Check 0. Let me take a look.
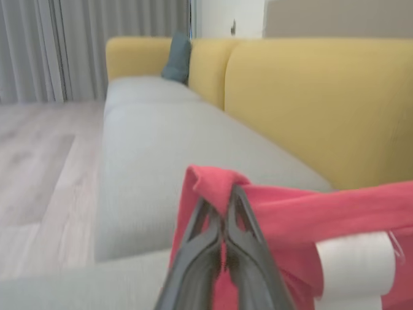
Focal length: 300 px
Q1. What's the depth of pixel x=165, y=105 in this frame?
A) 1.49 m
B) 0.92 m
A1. A

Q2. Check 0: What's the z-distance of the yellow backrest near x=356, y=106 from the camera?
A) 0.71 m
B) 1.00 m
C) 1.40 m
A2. A

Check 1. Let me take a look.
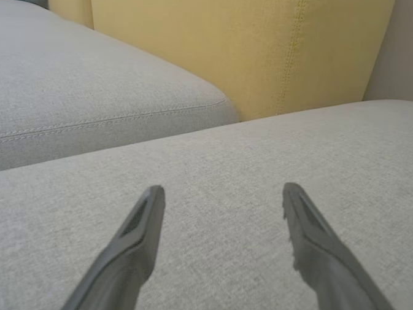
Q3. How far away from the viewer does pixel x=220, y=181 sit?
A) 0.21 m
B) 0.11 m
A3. A

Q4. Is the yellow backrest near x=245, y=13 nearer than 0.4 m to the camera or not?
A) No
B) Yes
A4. A

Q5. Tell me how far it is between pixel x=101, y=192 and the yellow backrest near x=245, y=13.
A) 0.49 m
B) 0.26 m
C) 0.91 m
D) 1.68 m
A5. A

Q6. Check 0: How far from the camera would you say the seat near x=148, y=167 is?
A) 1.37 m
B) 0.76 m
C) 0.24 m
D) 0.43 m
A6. B

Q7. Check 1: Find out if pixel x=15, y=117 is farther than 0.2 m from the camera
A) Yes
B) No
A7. A

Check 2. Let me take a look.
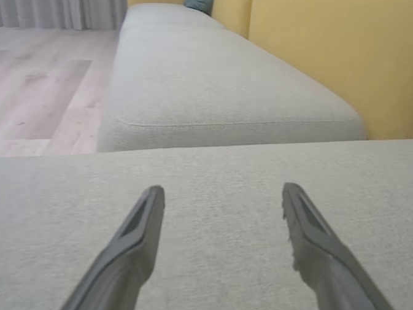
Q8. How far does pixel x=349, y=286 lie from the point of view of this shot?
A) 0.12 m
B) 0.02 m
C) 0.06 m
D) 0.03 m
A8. C

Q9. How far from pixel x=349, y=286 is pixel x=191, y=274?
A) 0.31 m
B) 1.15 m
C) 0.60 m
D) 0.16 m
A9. D

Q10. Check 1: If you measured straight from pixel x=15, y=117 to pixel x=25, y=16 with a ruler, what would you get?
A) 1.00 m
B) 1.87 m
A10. A

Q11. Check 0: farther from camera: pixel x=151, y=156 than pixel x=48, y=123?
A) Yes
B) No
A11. B

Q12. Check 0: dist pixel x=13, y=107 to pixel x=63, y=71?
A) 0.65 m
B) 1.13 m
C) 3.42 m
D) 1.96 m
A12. A

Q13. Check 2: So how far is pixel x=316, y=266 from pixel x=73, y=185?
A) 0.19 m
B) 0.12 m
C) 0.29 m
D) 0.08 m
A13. C

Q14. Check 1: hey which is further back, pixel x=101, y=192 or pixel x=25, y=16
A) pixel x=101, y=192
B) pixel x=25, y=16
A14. B

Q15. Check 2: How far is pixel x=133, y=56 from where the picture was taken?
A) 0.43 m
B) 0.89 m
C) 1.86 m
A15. B

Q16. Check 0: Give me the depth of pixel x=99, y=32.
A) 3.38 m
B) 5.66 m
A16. A

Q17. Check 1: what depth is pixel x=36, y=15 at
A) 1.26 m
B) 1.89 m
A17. A

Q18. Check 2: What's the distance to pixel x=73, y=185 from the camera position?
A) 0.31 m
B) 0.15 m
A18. A

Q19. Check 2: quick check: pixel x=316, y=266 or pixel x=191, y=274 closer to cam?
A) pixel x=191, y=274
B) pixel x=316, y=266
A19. B

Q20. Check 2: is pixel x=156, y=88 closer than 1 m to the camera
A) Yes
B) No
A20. A

